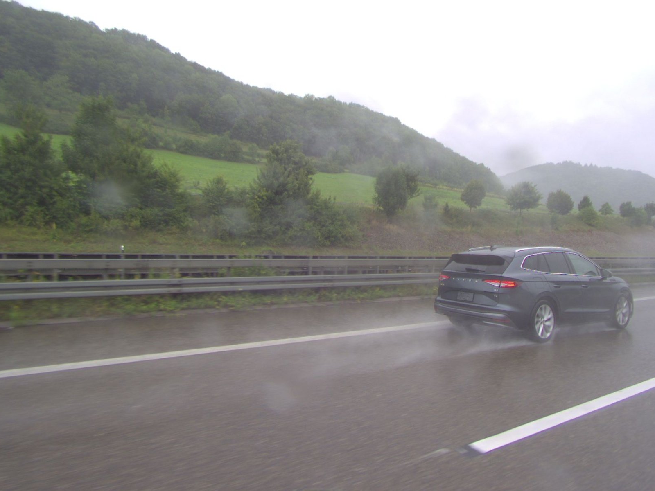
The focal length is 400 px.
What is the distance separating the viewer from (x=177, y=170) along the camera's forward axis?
33149 mm

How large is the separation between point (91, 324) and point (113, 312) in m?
0.44

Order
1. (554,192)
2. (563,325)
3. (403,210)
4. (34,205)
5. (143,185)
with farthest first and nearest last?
(554,192) > (403,210) > (143,185) > (34,205) > (563,325)

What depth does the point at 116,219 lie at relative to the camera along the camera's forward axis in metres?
29.2

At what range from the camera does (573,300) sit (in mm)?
7434

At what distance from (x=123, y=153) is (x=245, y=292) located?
88.9 ft

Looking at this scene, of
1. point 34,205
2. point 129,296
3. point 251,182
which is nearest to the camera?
point 129,296

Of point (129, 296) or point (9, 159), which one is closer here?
point (129, 296)

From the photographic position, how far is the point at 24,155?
2737cm

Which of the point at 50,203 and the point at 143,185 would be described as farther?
the point at 143,185

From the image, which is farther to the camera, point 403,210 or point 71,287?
point 403,210

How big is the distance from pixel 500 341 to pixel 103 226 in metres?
29.3

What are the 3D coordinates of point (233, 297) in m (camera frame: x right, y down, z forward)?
(-2.21, 1.18, 9.48)

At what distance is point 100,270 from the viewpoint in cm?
841

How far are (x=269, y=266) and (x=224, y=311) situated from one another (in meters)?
1.68

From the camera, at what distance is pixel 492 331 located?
5.83 m

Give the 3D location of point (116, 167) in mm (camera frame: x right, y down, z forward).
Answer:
(-16179, -5758, 30797)

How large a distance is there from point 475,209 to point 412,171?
19566 mm

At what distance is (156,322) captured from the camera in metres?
8.71

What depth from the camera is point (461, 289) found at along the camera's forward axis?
5650 millimetres

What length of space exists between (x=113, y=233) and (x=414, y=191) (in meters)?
36.5

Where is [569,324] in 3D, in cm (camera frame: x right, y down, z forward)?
(444, 140, 745)

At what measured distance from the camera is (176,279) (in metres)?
8.96
